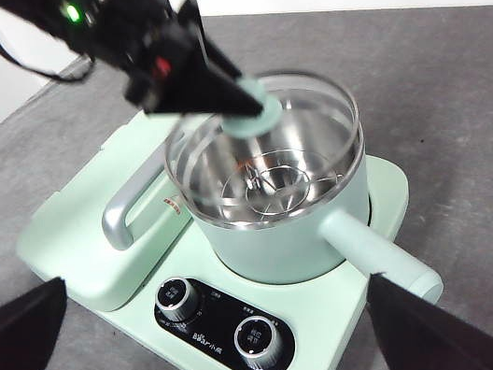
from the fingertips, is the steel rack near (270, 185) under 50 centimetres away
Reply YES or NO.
YES
